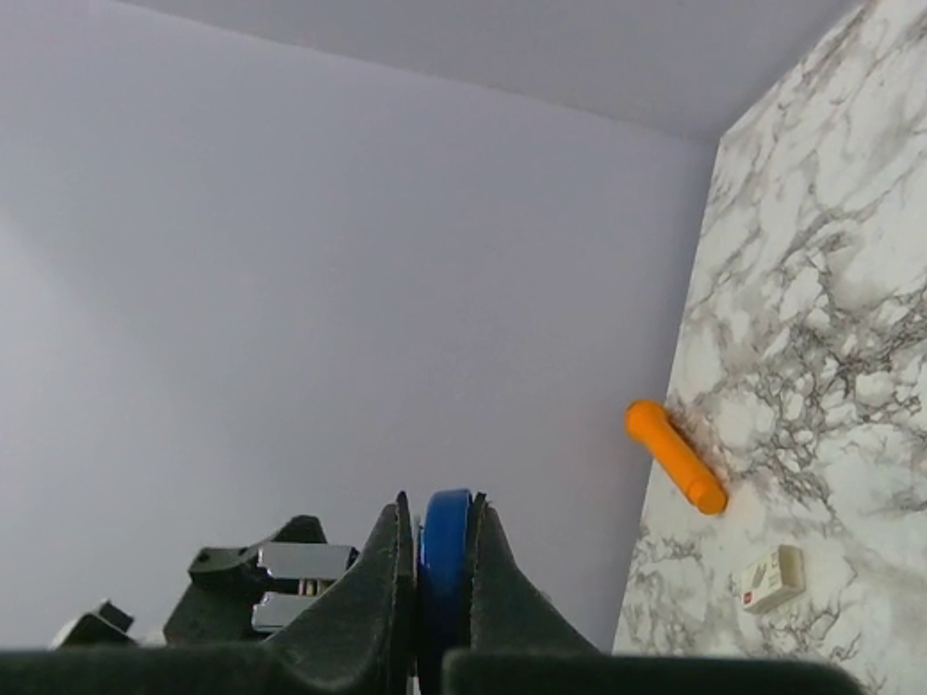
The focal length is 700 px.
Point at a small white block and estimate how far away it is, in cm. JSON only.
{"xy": [774, 580], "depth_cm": 47.2}
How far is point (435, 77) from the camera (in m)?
0.846
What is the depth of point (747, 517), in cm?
56.3
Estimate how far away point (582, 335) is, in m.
0.845
